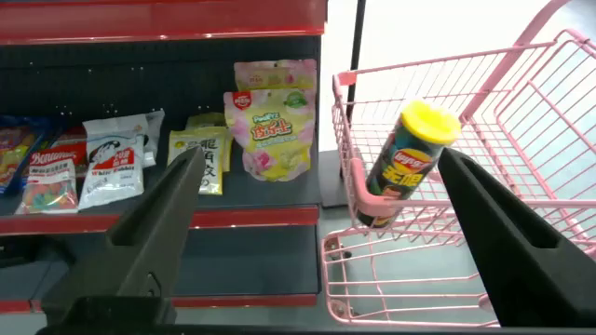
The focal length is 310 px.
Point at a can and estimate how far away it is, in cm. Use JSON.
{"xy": [426, 129], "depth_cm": 33.2}
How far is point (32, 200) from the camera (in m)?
0.647
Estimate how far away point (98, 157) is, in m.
0.675
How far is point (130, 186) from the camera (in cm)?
65.3
